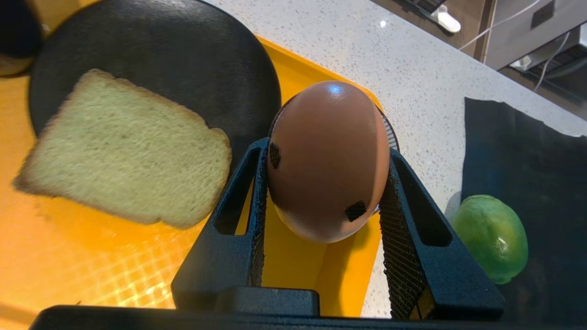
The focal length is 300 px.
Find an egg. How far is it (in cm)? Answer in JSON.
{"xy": [328, 160], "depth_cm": 8.7}
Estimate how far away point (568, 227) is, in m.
0.382
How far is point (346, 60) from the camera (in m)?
0.336
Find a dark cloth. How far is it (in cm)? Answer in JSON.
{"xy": [540, 183], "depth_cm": 38.3}
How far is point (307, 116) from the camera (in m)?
0.090
